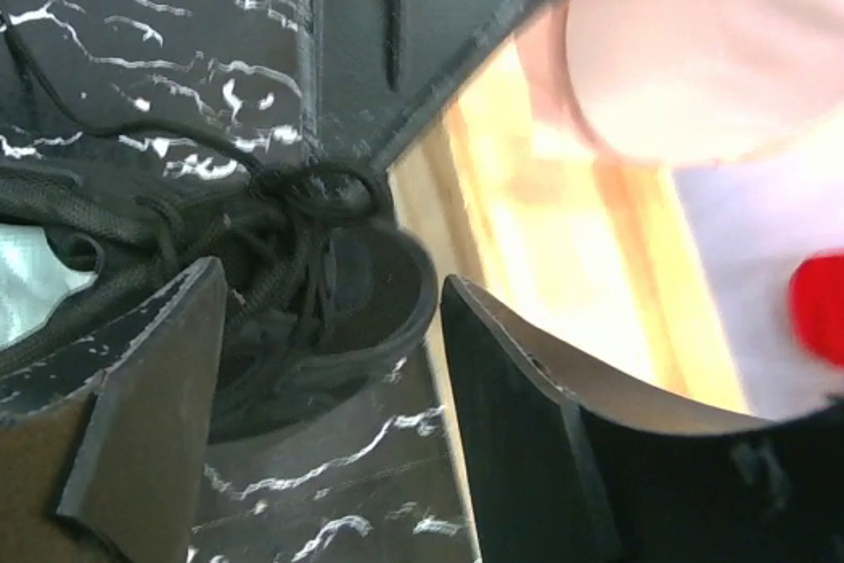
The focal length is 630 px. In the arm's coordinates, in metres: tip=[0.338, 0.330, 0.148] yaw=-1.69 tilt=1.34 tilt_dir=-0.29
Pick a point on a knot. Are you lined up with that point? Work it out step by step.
Knot: pixel (314, 187)
Where the gripper would land if lowered straight down: (248, 322)
Offset right in the image ≈ -0.001 m
Offset up in the image ≈ 0.028 m
Image right, in the arm's axes = (cos(yaw), sin(yaw)) = (cos(-1.69), sin(-1.69)) = (-0.119, -0.993)
Image up, in the arm's axes = (-sin(yaw), cos(yaw)) = (0.993, -0.119)
Move = offset right × image right + offset up × image up = -0.001 × (-0.119, -0.993) + 0.028 × (0.993, -0.119) = (0.028, -0.002) m
New position = tip + move = (0.338, 0.330) + (0.028, -0.002) = (0.366, 0.328) m
Length of the move = √(0.028² + (-0.002)²) = 0.028 m
Lined up (within 0.02 m)? 0.028 ≥ 0.02, so no
